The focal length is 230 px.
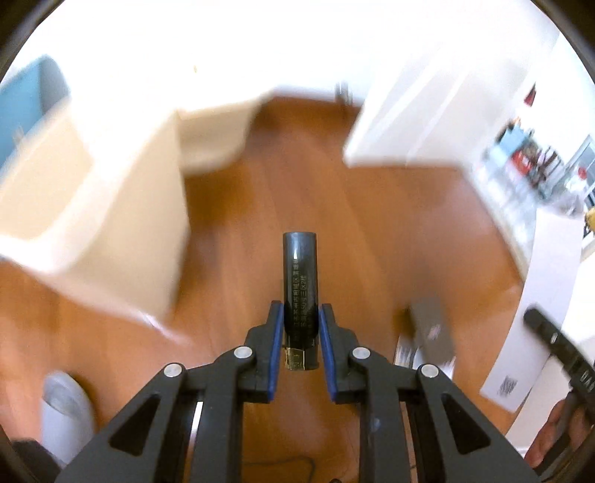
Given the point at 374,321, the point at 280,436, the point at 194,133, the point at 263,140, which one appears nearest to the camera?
the point at 280,436

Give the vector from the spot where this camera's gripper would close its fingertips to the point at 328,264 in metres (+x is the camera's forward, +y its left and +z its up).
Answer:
(0.305, -0.063, 0.010)

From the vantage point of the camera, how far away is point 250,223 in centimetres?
43.9

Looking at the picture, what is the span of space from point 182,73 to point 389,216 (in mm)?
631

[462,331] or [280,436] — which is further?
[462,331]

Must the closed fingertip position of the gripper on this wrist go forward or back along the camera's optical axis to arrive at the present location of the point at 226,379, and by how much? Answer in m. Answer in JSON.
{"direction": "back", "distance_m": 0.065}

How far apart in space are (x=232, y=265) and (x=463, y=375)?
1.880 feet

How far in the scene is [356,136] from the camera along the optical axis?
0.525 m

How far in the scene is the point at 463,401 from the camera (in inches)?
1.83

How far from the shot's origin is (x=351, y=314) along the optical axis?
1.292ft

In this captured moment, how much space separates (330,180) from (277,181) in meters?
0.142

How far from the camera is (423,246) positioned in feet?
1.745

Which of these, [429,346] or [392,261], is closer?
[429,346]

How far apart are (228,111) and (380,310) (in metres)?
0.451

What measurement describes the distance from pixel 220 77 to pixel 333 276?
0.560m

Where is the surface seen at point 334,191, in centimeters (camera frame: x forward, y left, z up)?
(54.4, -9.3, 14.8)

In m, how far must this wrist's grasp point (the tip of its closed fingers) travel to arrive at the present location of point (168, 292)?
0.260

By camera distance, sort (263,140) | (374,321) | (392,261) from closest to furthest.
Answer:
(374,321) < (392,261) < (263,140)

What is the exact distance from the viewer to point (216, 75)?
43.1 centimetres

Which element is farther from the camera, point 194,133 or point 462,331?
point 462,331

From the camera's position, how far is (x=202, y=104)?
0.950 feet

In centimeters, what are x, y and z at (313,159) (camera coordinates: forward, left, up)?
(59.2, -4.7, 25.2)

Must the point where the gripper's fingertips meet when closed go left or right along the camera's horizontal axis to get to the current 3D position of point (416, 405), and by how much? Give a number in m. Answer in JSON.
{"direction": "right", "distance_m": 0.041}

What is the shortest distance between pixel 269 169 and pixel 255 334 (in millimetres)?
497

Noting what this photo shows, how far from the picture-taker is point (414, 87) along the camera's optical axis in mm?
387

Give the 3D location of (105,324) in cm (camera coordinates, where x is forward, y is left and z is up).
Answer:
(27.2, 32.4, -12.5)

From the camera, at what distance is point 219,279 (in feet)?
1.212
